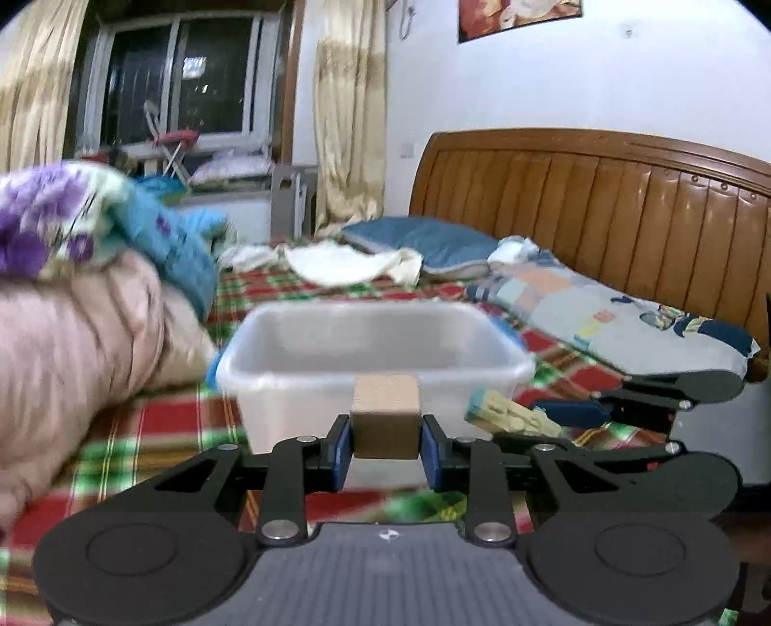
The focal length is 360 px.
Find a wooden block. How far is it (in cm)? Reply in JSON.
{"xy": [384, 415], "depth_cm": 13.3}
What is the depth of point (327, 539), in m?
0.058
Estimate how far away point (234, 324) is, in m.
0.655
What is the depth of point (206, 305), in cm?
56.1
